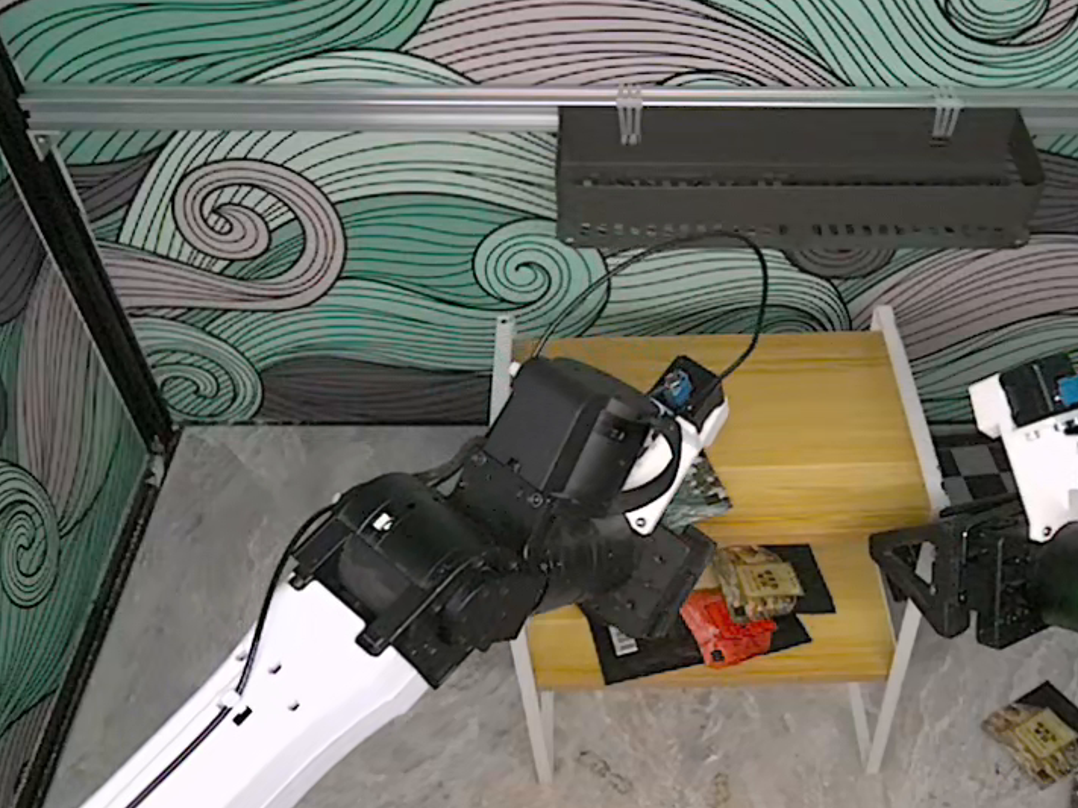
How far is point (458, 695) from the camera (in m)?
1.02
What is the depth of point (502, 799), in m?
0.95
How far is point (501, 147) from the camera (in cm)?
102.6
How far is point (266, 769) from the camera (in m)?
0.43
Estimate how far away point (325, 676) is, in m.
0.43
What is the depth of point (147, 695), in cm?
102.4
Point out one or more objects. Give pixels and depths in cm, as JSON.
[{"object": "oolong tea bag on shelf top", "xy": [1034, 742], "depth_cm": 97.6}, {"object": "black tea bag", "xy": [681, 648], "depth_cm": 85.2}]
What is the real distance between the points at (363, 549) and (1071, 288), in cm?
91.6
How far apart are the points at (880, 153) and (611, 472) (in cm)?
59.8
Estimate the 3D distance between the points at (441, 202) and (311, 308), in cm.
19.3
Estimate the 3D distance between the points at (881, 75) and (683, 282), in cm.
27.9
